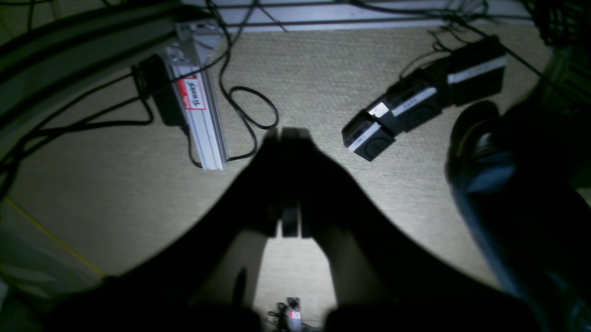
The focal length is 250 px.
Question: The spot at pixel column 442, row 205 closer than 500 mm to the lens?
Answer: No

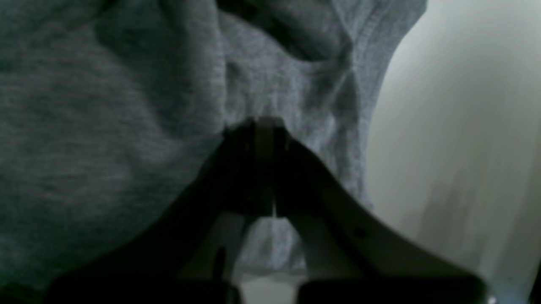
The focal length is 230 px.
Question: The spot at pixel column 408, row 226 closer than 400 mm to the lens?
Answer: Yes

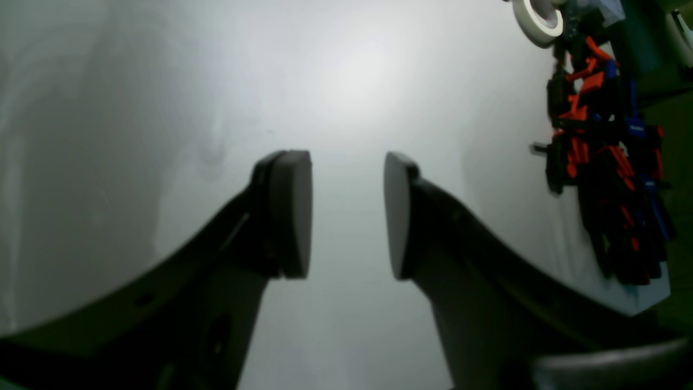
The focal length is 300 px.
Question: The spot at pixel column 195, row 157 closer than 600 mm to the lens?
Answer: Yes

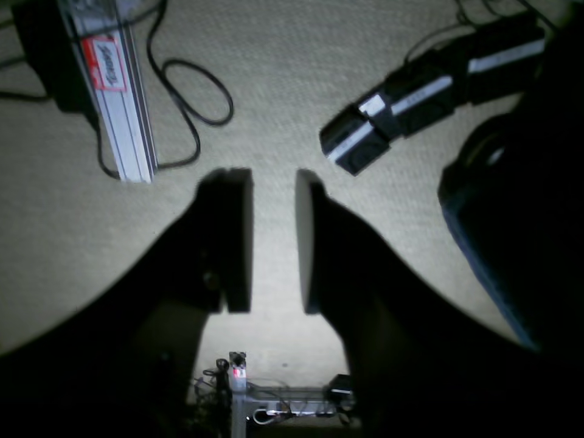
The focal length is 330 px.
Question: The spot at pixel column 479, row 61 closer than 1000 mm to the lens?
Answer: Yes

